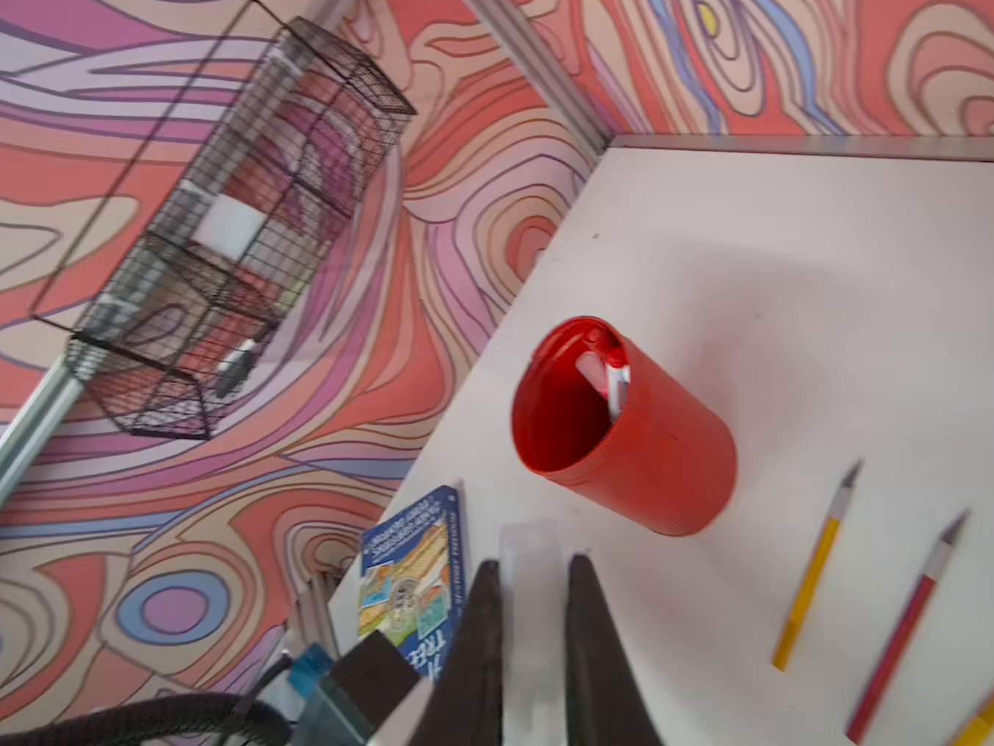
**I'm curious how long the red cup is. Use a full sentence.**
The object referred to as the red cup is roughly 17.5 centimeters long.

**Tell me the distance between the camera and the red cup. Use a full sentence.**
The red cup is at a depth of 31.5 centimeters.

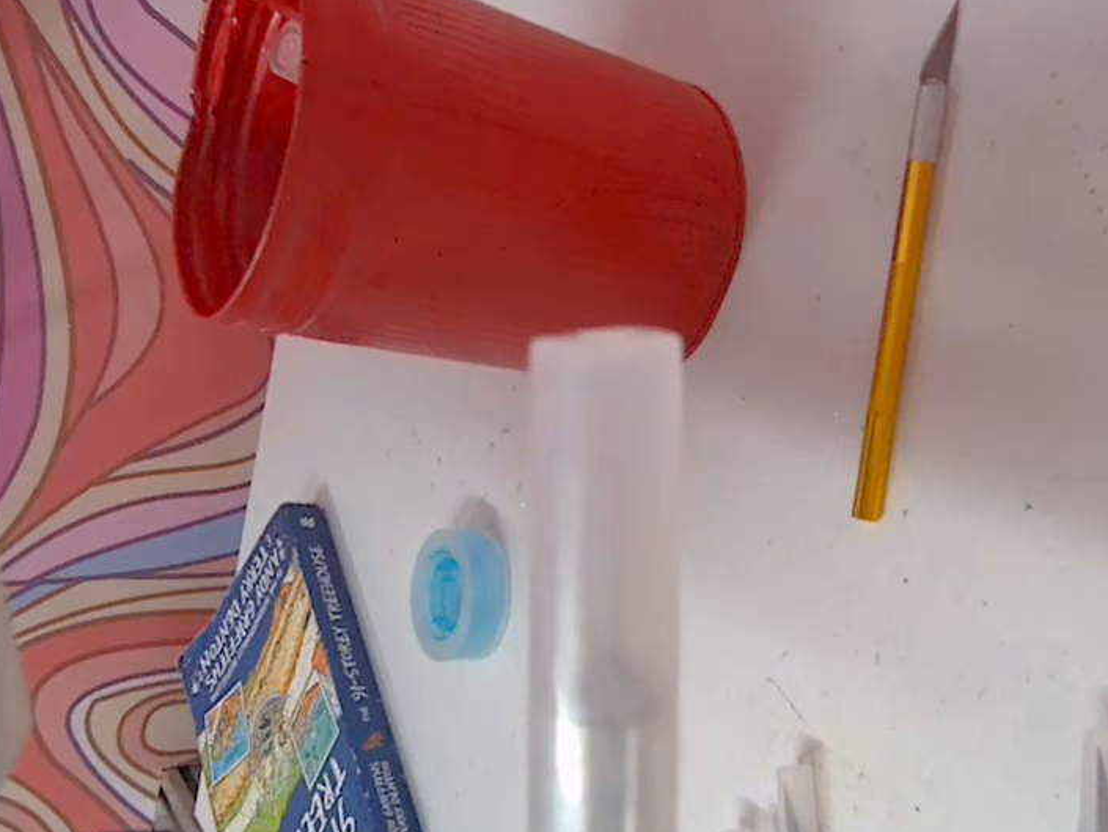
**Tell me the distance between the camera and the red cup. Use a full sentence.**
The red cup is at a depth of 28.2 centimeters.

